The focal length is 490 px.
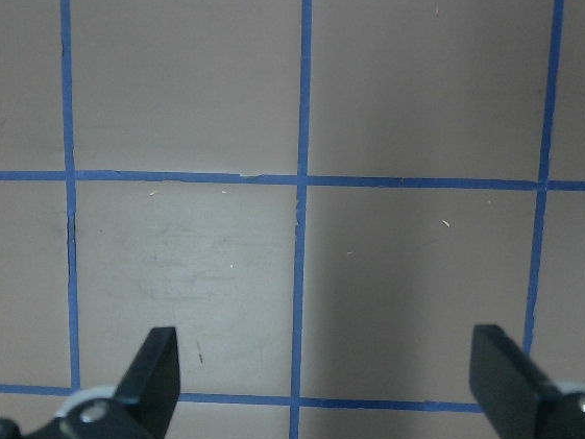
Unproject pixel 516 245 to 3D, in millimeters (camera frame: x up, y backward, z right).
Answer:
(-26, -495, 227)

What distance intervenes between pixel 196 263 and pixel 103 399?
0.407 metres

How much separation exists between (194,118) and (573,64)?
14.68 inches

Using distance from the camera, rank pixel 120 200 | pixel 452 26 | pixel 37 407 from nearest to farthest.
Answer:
1. pixel 452 26
2. pixel 120 200
3. pixel 37 407

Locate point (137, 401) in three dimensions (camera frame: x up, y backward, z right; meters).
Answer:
(-0.041, -0.109, -0.035)

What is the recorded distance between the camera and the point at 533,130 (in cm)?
48.0

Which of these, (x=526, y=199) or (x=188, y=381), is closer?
(x=526, y=199)

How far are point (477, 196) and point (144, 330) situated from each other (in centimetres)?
37.1

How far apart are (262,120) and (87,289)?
0.841 ft

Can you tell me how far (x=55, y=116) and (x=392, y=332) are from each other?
41.1 centimetres

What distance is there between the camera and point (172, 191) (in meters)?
0.498

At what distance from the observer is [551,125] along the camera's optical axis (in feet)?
1.570

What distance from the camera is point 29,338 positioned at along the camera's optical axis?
0.524 m

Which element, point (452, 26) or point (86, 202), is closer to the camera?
point (452, 26)

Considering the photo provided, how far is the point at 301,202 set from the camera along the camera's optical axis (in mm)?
496

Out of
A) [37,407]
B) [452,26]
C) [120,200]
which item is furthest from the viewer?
[37,407]

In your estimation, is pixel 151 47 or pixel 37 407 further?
pixel 37 407

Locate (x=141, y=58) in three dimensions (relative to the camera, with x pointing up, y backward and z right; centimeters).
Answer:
(16.0, -48.2, -15.0)

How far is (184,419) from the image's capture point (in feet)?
1.741

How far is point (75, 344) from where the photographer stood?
523mm

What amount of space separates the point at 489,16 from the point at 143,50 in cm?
33.8

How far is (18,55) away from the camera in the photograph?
1.593 ft

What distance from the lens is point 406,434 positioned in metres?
0.525
